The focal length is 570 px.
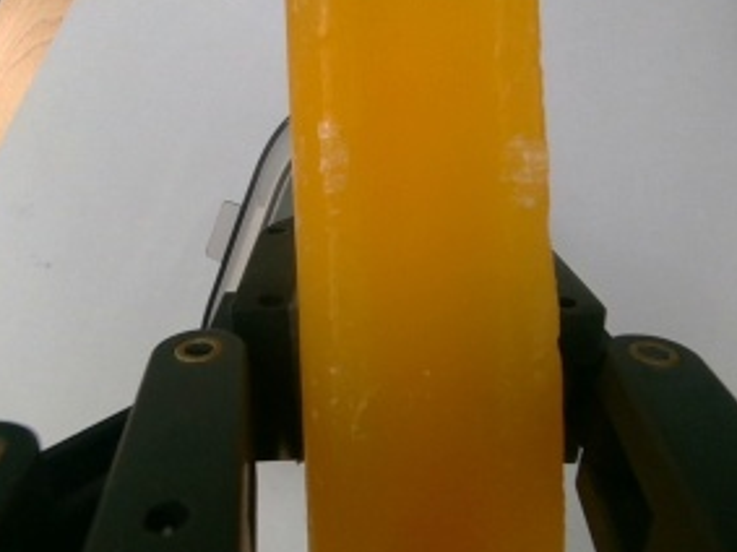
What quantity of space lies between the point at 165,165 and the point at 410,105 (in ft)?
0.71

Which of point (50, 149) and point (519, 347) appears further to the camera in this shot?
point (50, 149)

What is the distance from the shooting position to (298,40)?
7.8 centimetres

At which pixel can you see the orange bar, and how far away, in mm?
(425,212), 75 mm

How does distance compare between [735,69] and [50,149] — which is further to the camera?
[50,149]

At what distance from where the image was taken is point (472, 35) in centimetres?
7.6

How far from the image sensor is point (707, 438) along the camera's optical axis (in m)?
0.06

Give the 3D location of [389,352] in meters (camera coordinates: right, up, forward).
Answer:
(0.003, -0.010, 0.074)

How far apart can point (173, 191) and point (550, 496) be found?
231 millimetres

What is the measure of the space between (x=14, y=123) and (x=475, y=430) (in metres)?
0.30

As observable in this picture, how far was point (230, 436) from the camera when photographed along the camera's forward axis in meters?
0.06

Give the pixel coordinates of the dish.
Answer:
(248,222)

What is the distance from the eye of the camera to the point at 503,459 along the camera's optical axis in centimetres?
7.4

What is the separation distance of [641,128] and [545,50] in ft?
0.18

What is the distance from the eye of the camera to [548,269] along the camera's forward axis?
0.253 feet

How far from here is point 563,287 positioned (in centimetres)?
9.0

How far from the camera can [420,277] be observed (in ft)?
0.24

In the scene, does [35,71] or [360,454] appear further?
[35,71]

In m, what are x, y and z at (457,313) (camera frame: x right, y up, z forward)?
(0.012, -0.005, 0.075)
